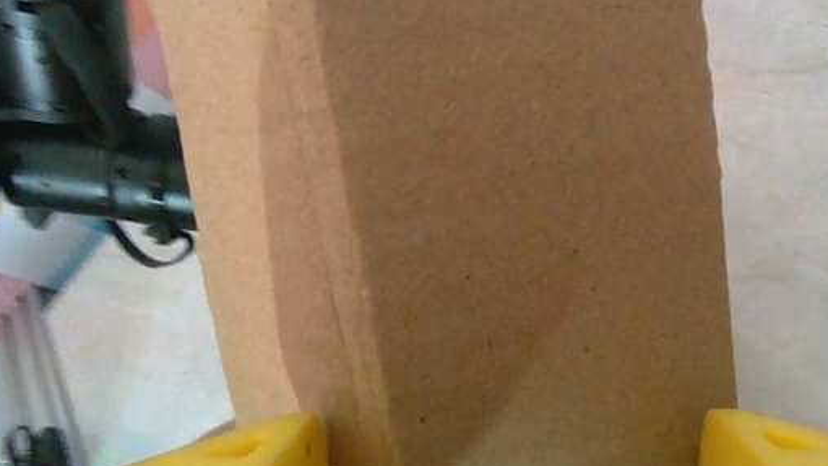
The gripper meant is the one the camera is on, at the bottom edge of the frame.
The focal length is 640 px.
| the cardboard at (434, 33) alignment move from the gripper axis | Left by 0.4 inches and up by 2.2 inches. |
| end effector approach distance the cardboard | 0.4 inches. |
